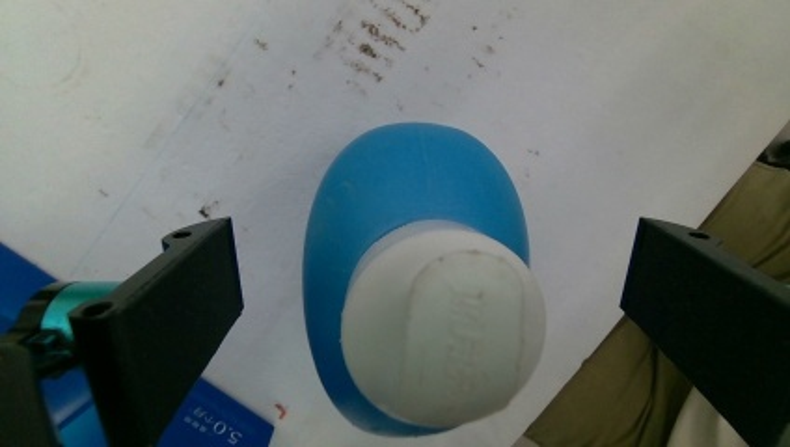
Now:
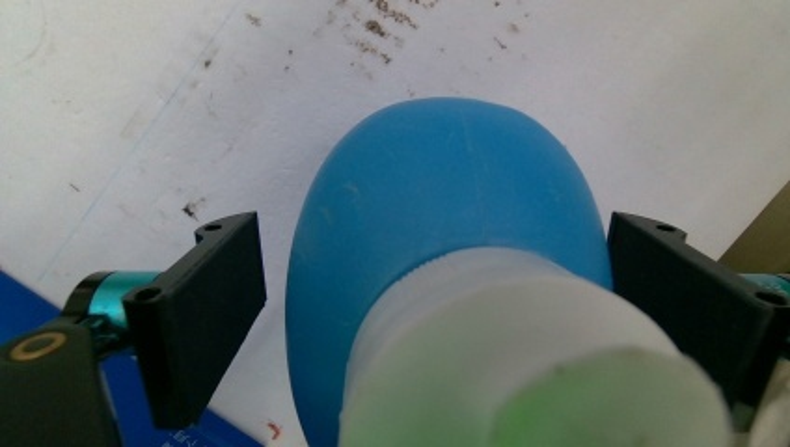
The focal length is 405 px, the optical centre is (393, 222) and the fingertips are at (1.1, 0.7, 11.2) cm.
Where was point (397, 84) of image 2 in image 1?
[388, 99]
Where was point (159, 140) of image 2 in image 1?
[178, 150]
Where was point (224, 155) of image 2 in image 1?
[235, 163]
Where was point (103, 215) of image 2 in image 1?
[128, 217]
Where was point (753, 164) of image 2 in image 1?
[708, 165]
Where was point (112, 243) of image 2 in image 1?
[136, 242]
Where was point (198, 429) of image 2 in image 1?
[213, 406]
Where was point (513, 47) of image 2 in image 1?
[489, 66]
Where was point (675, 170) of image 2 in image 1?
[637, 172]
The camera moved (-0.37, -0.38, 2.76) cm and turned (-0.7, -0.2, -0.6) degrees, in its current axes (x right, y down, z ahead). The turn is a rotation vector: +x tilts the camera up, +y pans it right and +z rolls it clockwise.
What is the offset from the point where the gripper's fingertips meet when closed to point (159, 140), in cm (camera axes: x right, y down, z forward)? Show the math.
Same point in image 1: (178, 150)
Lens distortion: small
With the camera's turn undone = (178, 150) rotated by (0.7, 0.2, 0.6) degrees = (180, 143)
Shift in x = 180 − 159 = 21 px
Pixels from centre = 180 − 393 = -213 px
Depth = (focal length × move right − pixels from centre × move ahead) ÷ shift = (405 × (-0.37) − (-213) × 2.76) ÷ 21 = (-149.85 − (-587.88)) ÷ 21 = 438.03 ÷ 21 = 20.9 cm
Right of the camera = (x − centre x) × depth ÷ focal length = (159 − 393) × 20.9 ÷ 405 = -12.1 cm
Down from the camera = (y − centre y) × depth ÷ focal length = (140 − 222) × 20.9 ÷ 405 = -4.2 cm
From the fingertips = (right, down, depth) − fingertips = (-12.1, -4.2, 20.9) − (1.1, 0.7, 11.2) = (-13.2, -4.9, 9.7) cm
Between the fingers? no
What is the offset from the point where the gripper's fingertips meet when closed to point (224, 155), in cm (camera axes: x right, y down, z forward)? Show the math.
Same point in image 1: (235, 163)
Lens distortion: small
With the camera's turn undone = (235, 163) rotated by (0.7, 0.2, 0.6) degrees = (237, 156)
Shift in x = 237 − 224 = 13 px
Pixels from centre = 237 − 393 = -156 px
Depth = (focal length × move right − pixels from centre × move ahead) ÷ shift = (405 × (-0.37) − (-156) × 2.76) ÷ 13 = (-149.85 − (-430.56)) ÷ 13 = 280.71 ÷ 13 = 21.6 cm
Right of the camera = (x − centre x) × depth ÷ focal length = (224 − 393) × 21.6 ÷ 405 = -9.0 cm
Down from the camera = (y − centre y) × depth ÷ focal length = (155 − 222) × 21.6 ÷ 405 = -3.6 cm
From the fingertips = (right, down, depth) − fingertips = (-9.0, -3.6, 21.6) − (1.1, 0.7, 11.2) = (-10.1, -4.3, 10.4) cm
Between the fingers? no
